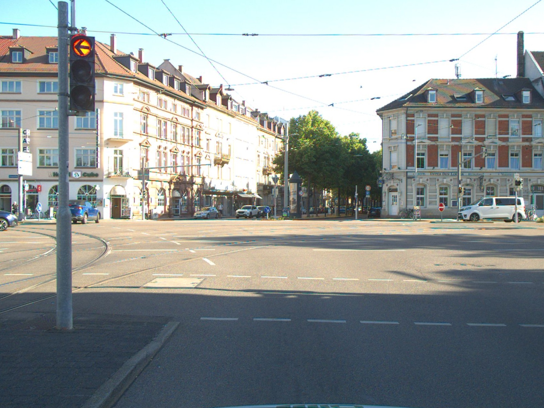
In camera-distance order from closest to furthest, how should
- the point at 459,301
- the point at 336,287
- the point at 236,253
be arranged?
the point at 459,301
the point at 336,287
the point at 236,253

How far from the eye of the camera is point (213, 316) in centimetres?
713

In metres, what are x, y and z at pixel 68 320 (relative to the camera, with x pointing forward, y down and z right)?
(6.23, 1.24, -2.28)

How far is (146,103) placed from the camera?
204 ft

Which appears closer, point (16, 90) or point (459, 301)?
point (459, 301)

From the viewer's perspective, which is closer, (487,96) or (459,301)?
(459,301)

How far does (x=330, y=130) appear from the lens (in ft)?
228

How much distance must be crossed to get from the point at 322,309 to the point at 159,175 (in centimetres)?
5982

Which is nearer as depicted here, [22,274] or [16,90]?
[22,274]

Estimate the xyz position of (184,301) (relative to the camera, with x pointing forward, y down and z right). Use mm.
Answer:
(7988, 1338, -1260)

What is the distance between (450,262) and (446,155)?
46.3 m

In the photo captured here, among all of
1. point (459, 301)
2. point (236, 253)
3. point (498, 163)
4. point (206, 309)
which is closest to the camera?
point (206, 309)

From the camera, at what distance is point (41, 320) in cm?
678

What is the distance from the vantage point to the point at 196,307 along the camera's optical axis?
7.74m

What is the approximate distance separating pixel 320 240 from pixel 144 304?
41.1 feet

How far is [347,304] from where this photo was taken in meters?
8.08

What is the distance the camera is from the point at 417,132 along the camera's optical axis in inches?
2267

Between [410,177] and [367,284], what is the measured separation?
49.1 meters

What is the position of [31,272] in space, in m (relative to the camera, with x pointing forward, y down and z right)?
(11.17, 1.31, -4.81)

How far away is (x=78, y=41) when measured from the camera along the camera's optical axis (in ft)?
20.2

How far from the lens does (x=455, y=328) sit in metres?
6.72

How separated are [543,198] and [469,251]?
46.8 meters

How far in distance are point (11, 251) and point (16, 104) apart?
47.5 metres
